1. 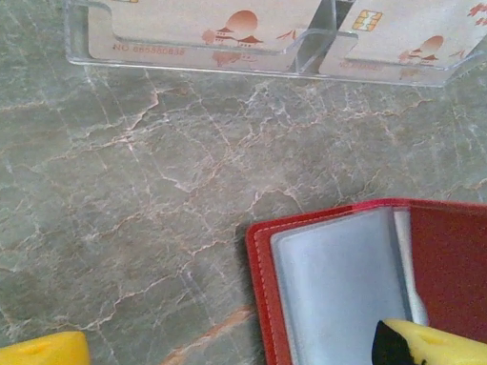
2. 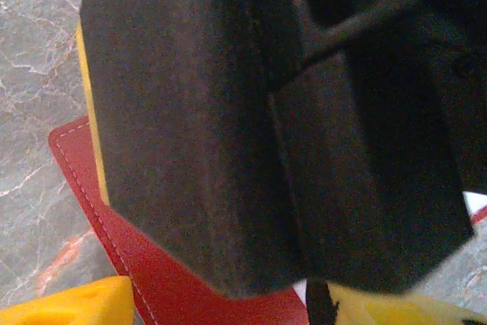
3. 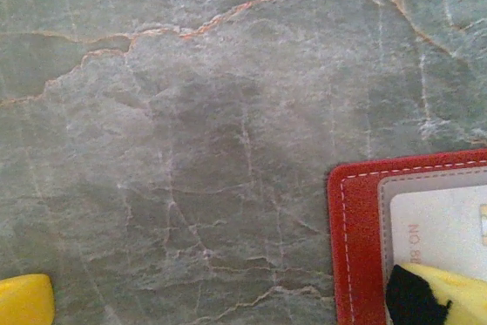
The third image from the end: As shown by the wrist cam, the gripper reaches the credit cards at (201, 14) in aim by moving up.
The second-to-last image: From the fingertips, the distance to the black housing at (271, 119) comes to 3 inches.
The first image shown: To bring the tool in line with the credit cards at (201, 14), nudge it left.
